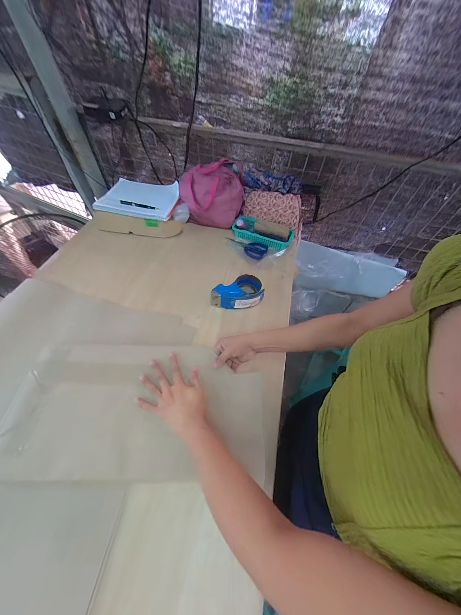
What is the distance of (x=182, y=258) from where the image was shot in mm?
847

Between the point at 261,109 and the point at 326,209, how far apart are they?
0.560m

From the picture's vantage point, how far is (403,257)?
3.434ft

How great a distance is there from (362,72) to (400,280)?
984mm

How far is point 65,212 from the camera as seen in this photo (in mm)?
1406

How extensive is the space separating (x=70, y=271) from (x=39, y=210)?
115.2 centimetres

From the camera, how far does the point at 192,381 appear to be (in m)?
0.481

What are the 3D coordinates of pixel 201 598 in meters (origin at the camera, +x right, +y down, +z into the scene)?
(-0.050, 0.498, 0.378)

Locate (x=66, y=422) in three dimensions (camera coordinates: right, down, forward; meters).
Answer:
(-0.334, 0.234, 0.448)

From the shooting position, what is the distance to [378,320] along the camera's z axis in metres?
0.377

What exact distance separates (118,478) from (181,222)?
0.880 m

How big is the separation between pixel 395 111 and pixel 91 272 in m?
1.489

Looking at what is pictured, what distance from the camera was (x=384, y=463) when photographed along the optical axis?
183mm

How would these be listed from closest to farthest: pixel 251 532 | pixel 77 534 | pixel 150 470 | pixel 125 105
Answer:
pixel 251 532, pixel 150 470, pixel 77 534, pixel 125 105

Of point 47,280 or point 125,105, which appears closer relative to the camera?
point 47,280

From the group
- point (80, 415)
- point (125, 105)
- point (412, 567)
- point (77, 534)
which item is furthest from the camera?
point (125, 105)

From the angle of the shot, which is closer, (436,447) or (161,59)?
(436,447)

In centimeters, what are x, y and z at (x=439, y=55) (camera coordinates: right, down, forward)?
(88.3, -106.2, 93.1)

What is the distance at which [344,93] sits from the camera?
102.1 centimetres

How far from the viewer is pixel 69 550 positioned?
0.485 metres

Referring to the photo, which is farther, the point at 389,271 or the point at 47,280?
the point at 389,271

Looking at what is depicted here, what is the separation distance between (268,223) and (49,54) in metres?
0.881

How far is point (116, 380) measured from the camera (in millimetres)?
498
